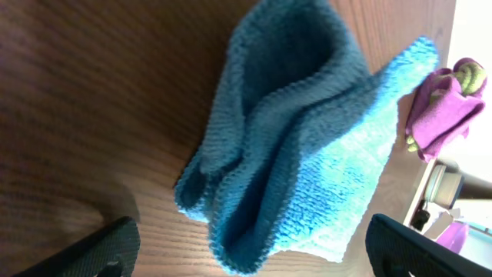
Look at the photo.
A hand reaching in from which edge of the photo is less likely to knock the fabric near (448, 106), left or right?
left
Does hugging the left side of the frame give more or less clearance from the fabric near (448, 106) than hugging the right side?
more
